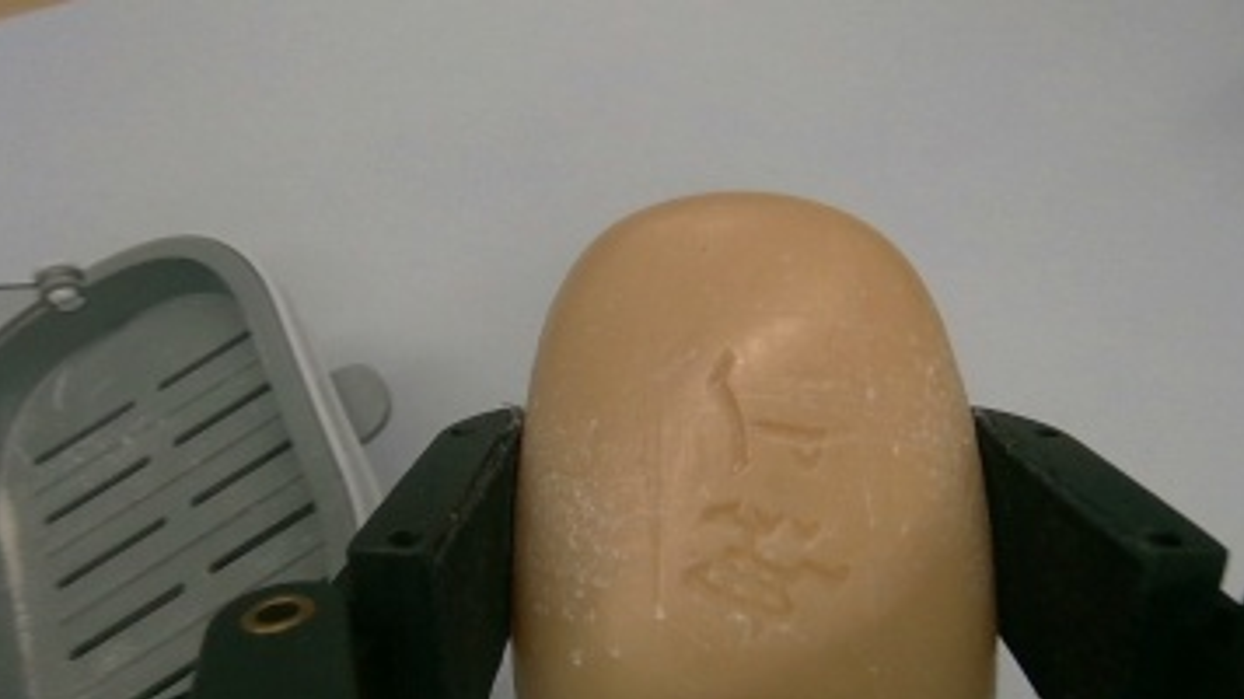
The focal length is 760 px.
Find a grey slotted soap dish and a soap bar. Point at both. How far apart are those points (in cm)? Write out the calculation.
Grey slotted soap dish: pixel (148, 477), depth ≈ 16.2 cm
Soap bar: pixel (753, 564), depth ≈ 7.4 cm
Gap in the image plane ≈ 11.9 cm
Depth gap = 16.2 − 7.4 = 8.8 cm
Straight-line distance = √(gap in the image plane² + depth gap²) = √(11.9² + 8.8²) = 14.8 cm
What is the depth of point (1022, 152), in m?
0.272
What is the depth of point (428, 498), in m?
0.075
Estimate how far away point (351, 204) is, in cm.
24.7
